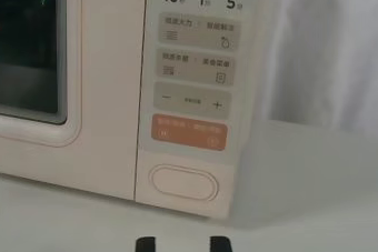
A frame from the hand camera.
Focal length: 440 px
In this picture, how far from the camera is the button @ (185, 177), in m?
About 0.356 metres from the camera.
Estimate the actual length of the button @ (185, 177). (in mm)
Somewhere around 55 millimetres.
